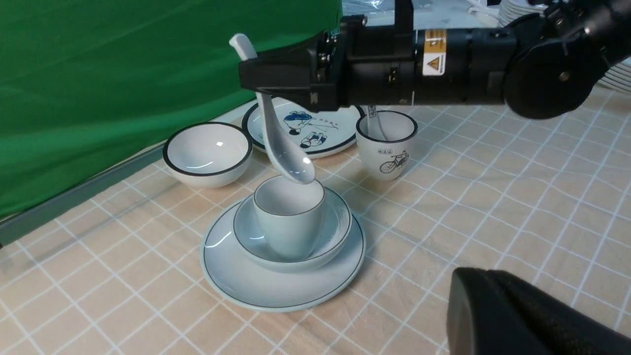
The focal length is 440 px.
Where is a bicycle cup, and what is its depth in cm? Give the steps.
Pixel: (386, 148)
Edge pixels: (356, 139), (413, 151)
Span in pixels = sqrt((413 - 356)^2 + (151 - 139)^2) = 58 px
True span ≈ 7.2 cm
Distance = focal length * true span / span in pixels = 440 * 7.2 / 58 = 54.6 cm
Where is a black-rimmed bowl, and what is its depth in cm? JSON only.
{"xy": [206, 152], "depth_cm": 61.2}
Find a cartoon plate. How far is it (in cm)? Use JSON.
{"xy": [305, 131], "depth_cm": 69.0}
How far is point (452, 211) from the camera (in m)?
0.549
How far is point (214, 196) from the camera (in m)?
0.582
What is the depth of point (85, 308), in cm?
45.4
